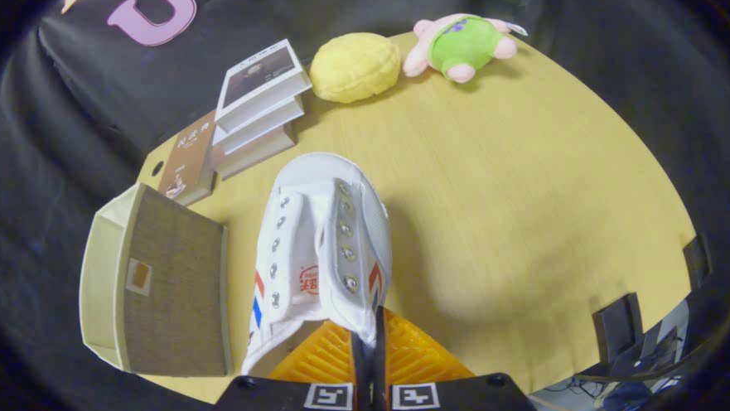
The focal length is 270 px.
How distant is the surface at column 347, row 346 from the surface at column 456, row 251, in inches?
They're about 8.0 inches apart.

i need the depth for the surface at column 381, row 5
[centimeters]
Depth: 51.7 centimeters.

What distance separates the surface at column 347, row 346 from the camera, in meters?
It's about 0.101 meters away.

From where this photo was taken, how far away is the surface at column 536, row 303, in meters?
About 0.216 meters from the camera.

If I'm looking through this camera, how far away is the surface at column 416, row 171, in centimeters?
Maybe 34.0 centimeters.

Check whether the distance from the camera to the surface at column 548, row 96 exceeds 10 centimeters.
yes

